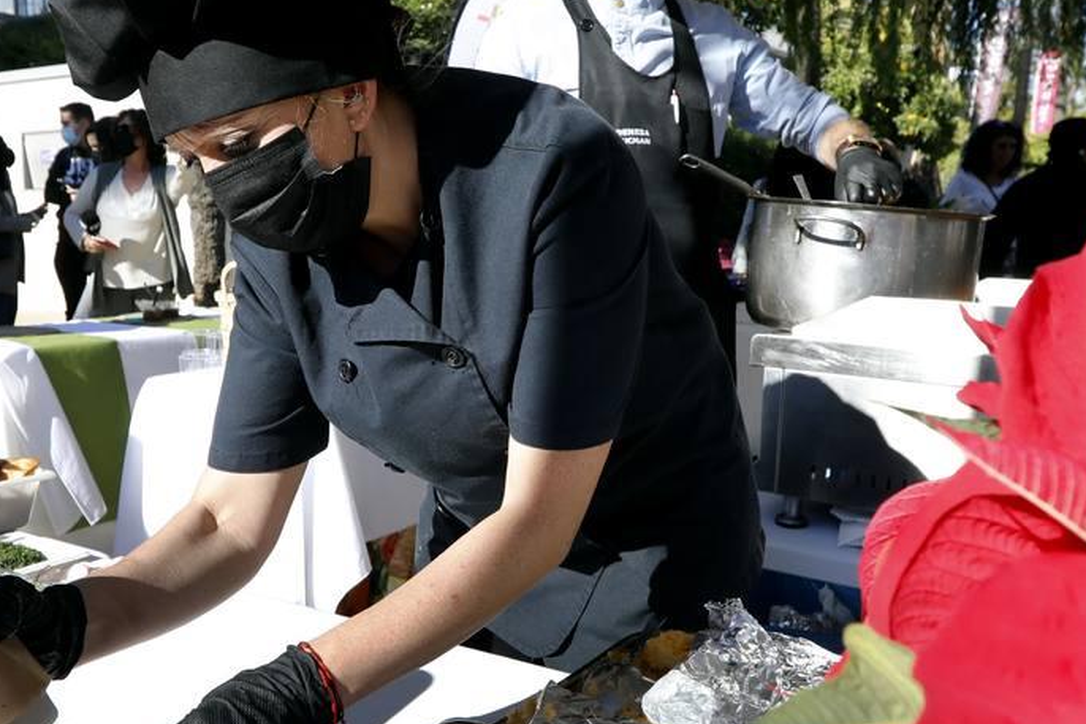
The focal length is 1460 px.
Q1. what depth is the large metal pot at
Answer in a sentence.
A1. The estimated depth of the large metal pot from the camera is 2.05 m.

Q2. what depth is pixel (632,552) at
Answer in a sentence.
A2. The estimated depth of pixel (632,552) from the camera is 1.58 m.

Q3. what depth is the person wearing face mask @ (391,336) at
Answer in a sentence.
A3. The estimated depth of the person wearing face mask @ (391,336) from the camera is 1.39 m.

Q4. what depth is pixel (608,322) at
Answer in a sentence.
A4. The estimated depth of pixel (608,322) from the camera is 1.32 m.

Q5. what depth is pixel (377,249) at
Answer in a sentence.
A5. The estimated depth of pixel (377,249) from the camera is 1.43 m.

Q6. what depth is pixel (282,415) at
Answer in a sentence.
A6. The estimated depth of pixel (282,415) from the camera is 1.53 m.

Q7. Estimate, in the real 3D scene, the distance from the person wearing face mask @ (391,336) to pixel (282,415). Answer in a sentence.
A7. Between the person wearing face mask @ (391,336) and pixel (282,415), the distance is 0.19 m.

